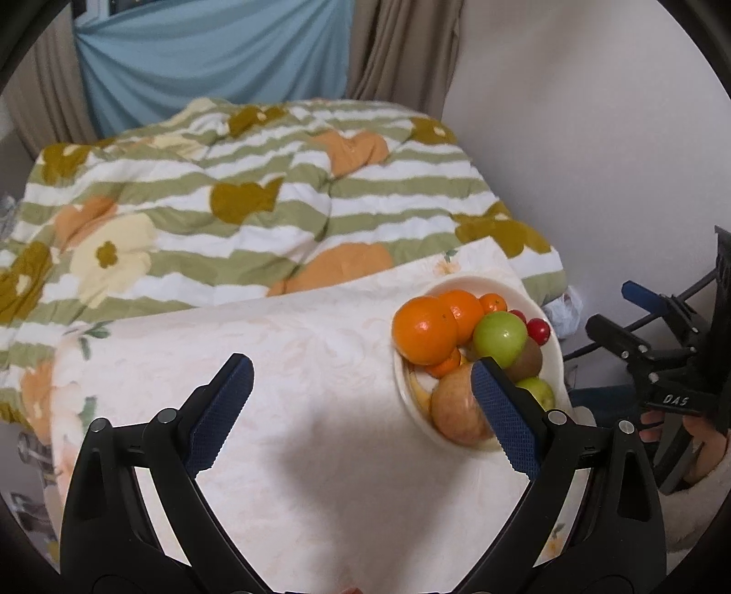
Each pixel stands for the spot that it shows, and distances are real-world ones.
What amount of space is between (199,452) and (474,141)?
1.216 m

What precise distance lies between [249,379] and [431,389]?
0.198 meters

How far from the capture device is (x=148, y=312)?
1.366ft

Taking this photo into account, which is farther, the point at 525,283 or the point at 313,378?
the point at 525,283

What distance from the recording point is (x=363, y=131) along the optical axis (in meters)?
0.816

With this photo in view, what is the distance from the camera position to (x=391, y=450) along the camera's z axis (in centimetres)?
22.2

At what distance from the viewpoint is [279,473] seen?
0.197 m

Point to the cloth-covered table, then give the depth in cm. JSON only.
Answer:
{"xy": [297, 411], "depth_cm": 23.2}

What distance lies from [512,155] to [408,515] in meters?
1.016

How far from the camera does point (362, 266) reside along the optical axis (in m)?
0.505

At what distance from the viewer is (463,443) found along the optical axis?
194 mm

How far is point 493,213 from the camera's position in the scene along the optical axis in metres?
0.633

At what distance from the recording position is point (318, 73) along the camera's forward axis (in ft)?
3.540

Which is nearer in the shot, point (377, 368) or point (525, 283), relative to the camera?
point (377, 368)

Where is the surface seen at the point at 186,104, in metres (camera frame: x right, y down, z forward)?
(-0.847, -0.832, 0.945)

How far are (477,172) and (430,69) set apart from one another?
0.675 metres

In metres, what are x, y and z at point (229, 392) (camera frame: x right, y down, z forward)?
(-0.049, 0.041, 0.087)
